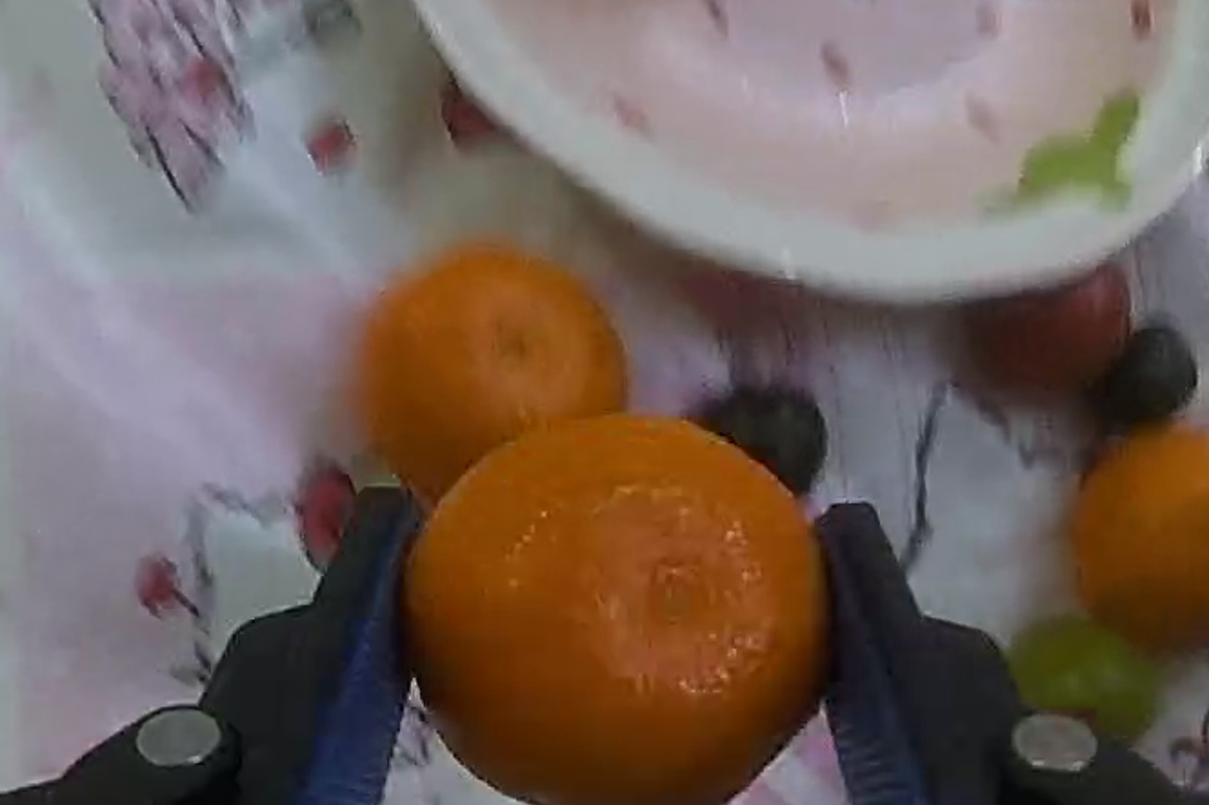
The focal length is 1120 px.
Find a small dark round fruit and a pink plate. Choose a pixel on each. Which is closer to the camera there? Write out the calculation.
Small dark round fruit: at (780, 427), depth ~ 19.0 cm
Pink plate: at (809, 66), depth ~ 22.8 cm
Comparison: 19.0 < 22.8
Closer to the camera: small dark round fruit
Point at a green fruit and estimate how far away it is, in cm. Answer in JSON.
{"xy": [1073, 665], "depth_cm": 17.9}
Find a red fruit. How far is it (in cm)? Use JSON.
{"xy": [1053, 337], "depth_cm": 20.1}
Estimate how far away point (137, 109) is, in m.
0.186
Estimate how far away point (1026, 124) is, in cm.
22.7
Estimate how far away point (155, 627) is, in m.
0.163
